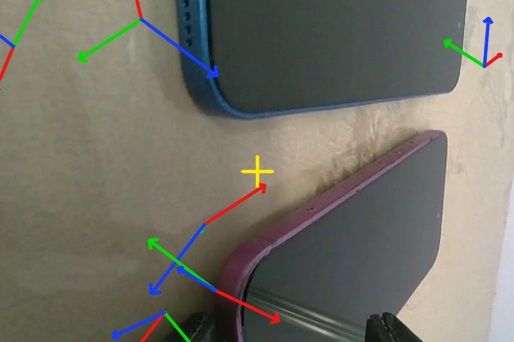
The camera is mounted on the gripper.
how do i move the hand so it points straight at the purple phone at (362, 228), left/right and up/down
2.3 cm to the right and 0.2 cm up, then it's aligned.
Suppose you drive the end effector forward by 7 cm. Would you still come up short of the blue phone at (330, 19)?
nope
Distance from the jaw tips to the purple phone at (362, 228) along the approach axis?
4.6 cm along the approach axis.
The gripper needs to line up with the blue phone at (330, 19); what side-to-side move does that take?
Something like 0.9 cm to the right.
